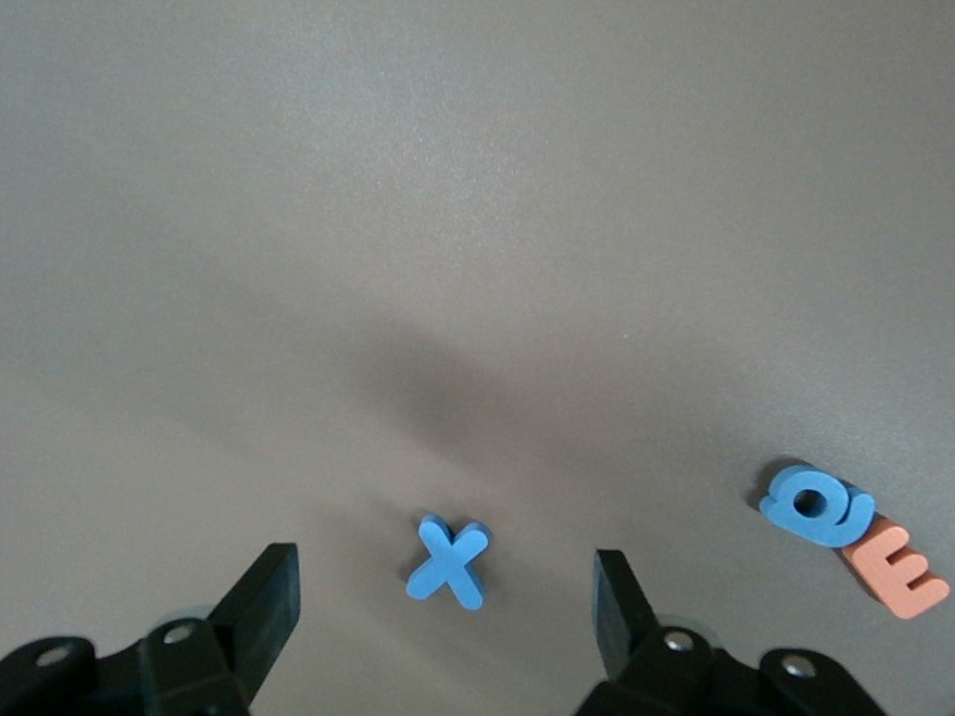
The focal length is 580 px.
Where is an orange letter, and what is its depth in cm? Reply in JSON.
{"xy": [893, 570], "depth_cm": 20.0}
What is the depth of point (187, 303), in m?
0.215
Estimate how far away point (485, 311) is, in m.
0.206
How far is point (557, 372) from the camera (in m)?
0.207
